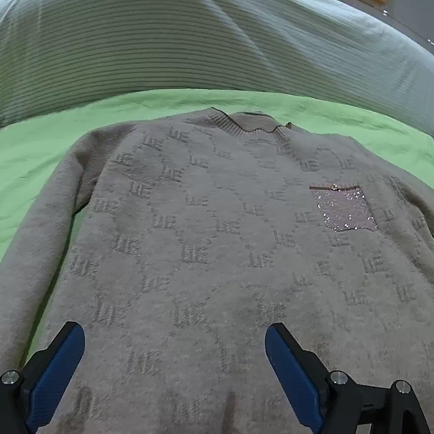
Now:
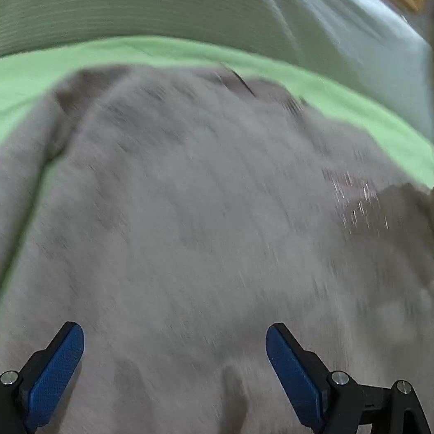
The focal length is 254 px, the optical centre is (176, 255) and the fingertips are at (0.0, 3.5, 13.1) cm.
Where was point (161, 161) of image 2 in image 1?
[163, 200]
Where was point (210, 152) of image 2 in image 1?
[205, 186]
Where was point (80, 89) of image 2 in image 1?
[93, 148]
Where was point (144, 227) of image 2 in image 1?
[153, 252]
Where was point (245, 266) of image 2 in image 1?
[239, 276]
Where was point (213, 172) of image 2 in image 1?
[207, 203]
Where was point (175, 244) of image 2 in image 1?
[178, 262]
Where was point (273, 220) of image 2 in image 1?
[262, 236]
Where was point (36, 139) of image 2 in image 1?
[65, 192]
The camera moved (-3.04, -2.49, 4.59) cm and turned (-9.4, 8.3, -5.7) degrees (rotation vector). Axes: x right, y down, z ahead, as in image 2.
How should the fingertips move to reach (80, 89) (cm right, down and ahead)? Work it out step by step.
Same point in image 1: (93, 148)
Lens distortion: too large to triangulate
Depth ≈ 22.2 cm
Right of the camera ≈ -10.7 cm
Down from the camera ≈ -18.5 cm
Offset = (right, down, depth) - fingertips = (-10.7, -18.5, 22.2) - (0.0, 3.5, 13.1) = (-10.7, -22.0, 9.1) cm
Would the fingertips close on that exact spot? no
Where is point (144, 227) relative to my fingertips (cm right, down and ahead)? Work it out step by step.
Same point in image 1: (153, 252)
Lens distortion: small
With the camera's turn undone = (153, 252) rotated by (9.4, -8.3, 5.7) degrees = (117, 205)
Parallax in x = 117 - 144 = -27 px
Pixels from centre = 117 - 176 = -59 px
Depth = (focal length · move right - pixels from centre · move ahead) / parallax = (254 · (-3.04) - (-59) · 4.59) / (-27) = (-772.16 - (-270.81)) / (-27) = -501.35 / (-27) = 18.6 cm
Right of the camera = (x - centre x) · depth / focal length = (144 - 176) · 18.6 / 254 = -2.3 cm
Down from the camera = (y - centre y) · depth / focal length = (227 - 255) · 18.6 / 254 = -2.1 cm
Offset = (right, down, depth) - fingertips = (-2.3, -2.1, 18.6) - (0.0, 3.5, 13.1) = (-2.3, -5.6, 5.5) cm
Would the fingertips close on that exact spot? no
